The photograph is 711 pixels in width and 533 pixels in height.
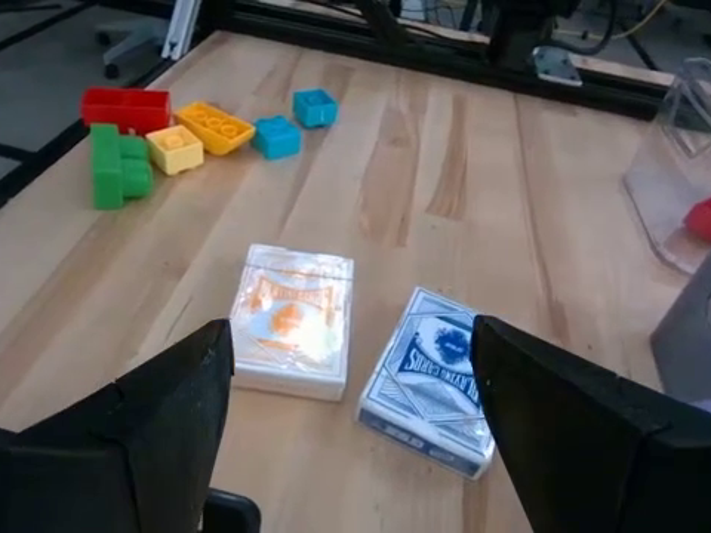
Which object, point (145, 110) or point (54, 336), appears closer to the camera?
point (54, 336)

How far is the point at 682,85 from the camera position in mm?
404

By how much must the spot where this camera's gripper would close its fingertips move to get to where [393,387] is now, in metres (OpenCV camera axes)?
(0.017, 0.042, 0.136)

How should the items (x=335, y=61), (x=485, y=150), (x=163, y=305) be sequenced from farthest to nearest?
1. (x=335, y=61)
2. (x=485, y=150)
3. (x=163, y=305)

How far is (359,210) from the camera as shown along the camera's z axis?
1.230 feet

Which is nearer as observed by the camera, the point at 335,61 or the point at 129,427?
the point at 129,427

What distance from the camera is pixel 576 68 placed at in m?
0.641

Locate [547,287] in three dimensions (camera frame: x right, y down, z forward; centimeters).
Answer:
(13.3, 1.5, 34.9)

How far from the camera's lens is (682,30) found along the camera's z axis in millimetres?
3718

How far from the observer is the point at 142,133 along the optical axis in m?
0.367

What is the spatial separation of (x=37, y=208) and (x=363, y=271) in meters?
0.228

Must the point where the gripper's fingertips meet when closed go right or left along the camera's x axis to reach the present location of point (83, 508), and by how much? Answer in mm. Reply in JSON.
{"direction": "left", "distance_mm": 29}

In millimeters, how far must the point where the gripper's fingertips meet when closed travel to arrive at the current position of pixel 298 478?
142

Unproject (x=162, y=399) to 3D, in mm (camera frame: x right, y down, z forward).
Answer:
(-28, 19, 67)

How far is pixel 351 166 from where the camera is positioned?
418 millimetres

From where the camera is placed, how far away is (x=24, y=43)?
226.7cm

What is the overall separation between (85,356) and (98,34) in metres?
2.825

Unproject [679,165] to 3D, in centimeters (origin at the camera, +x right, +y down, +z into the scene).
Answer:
(25.1, -7.9, 39.6)

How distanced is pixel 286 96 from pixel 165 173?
0.596ft

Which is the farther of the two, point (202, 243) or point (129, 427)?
point (202, 243)

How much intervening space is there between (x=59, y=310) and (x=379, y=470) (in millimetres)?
196

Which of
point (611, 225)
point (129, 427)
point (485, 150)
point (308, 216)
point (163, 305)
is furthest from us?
point (485, 150)

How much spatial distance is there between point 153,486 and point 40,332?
0.236 metres

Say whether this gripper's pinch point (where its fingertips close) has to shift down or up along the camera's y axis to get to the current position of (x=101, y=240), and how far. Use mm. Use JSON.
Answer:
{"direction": "up", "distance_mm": 35}

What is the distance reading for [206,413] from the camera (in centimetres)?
8.4

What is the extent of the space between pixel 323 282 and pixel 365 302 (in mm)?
35

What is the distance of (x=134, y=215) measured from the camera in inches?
12.90
